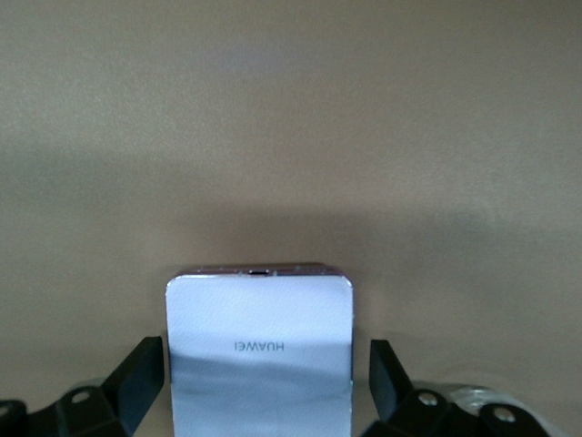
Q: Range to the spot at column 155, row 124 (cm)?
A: About 14 centimeters.
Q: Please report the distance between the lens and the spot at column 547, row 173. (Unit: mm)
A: About 154 millimeters.
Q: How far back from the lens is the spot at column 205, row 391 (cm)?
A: About 14 centimeters.
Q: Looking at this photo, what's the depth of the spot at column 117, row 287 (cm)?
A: About 15 centimeters.
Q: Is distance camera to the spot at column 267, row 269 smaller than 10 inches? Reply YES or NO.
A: YES.
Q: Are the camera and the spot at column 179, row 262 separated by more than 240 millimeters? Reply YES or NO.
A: NO.
